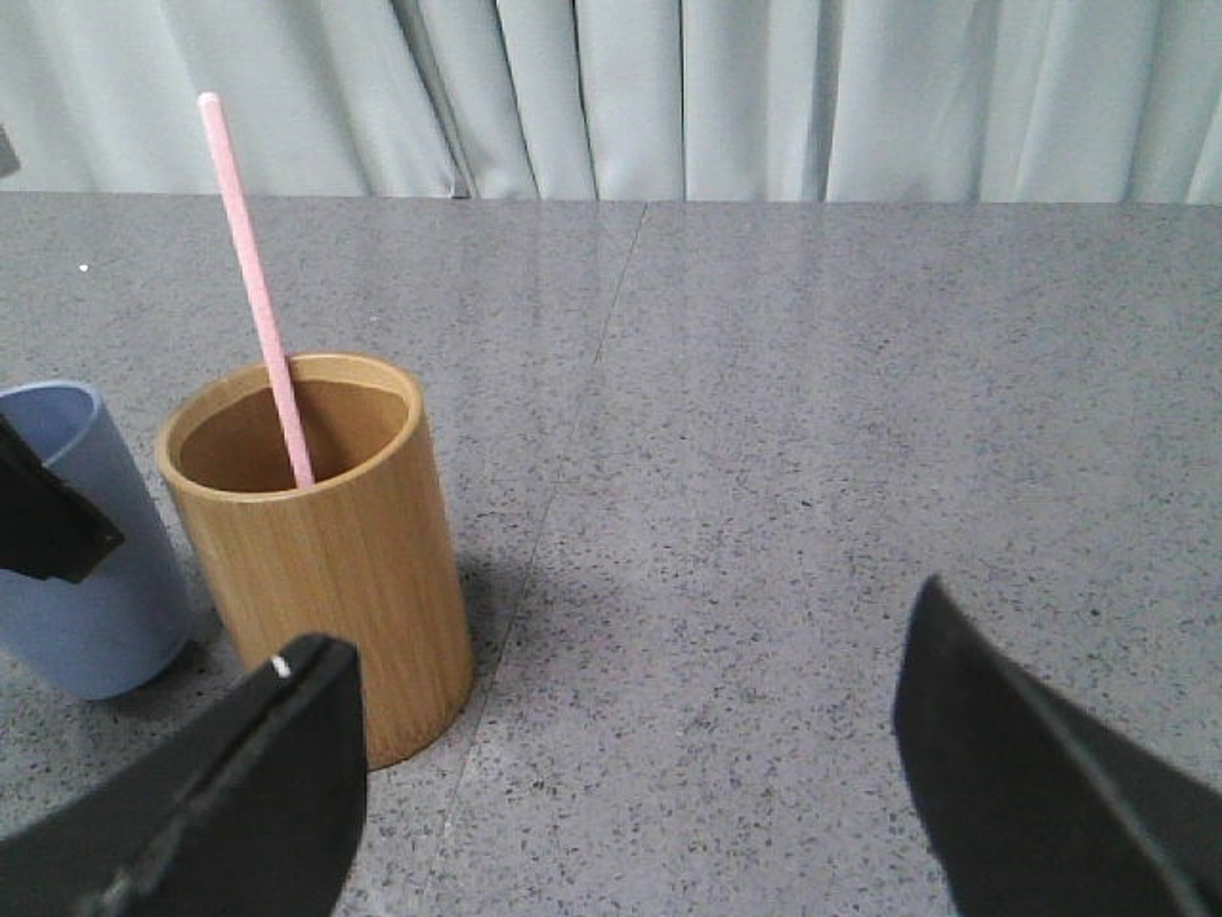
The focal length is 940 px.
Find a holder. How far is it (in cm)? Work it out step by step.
Location: (335, 554)
Opposite edges: (210, 589), (448, 536)
Apparent size = sqrt((448 - 210)**2 + (589 - 536)**2) = 244 px
Physical size ~ 7.7 cm
Distance = focal length * physical size / apparent size = 940 * 7.7 / 244 = 29.7 cm
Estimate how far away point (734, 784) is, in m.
0.330
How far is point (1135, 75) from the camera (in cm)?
64.2
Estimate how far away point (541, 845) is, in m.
0.316
